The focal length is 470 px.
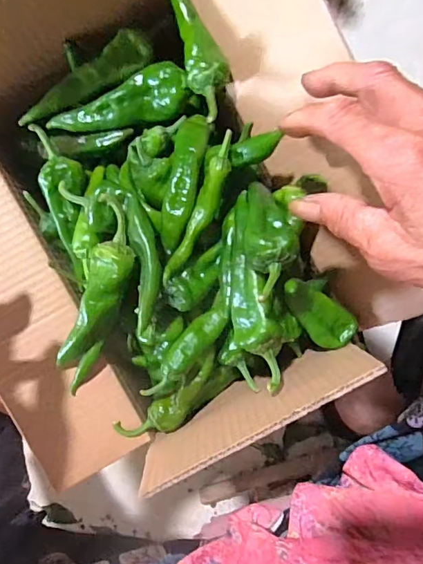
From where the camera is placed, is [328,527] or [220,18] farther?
[328,527]

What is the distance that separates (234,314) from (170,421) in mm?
103

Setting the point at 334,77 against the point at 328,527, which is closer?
the point at 334,77

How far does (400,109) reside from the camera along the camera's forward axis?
237 millimetres

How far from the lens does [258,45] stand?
332 mm

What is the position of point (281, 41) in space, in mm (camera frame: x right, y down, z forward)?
(44, -155, 321)

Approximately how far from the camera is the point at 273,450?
0.678m

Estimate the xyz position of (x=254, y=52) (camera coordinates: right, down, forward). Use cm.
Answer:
(2.8, -15.6, 33.6)

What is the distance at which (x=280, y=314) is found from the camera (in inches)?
13.25

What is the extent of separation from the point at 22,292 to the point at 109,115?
5.82 inches

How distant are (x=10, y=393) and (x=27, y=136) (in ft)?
0.665

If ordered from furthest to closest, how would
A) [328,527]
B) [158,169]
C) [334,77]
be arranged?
[328,527] > [158,169] > [334,77]

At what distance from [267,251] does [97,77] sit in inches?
7.23

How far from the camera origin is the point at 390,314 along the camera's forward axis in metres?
0.337

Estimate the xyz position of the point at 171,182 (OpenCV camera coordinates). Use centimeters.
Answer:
(-2.8, -6.7, 32.3)

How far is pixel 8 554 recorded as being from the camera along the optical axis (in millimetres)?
336

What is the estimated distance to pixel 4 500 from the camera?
39.4 centimetres

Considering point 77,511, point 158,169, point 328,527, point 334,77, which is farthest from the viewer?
point 77,511

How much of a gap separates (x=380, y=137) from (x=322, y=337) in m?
0.157

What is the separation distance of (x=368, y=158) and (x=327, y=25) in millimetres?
121

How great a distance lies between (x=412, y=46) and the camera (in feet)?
2.209

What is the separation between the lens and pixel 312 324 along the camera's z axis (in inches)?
13.29

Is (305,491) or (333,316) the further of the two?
(305,491)
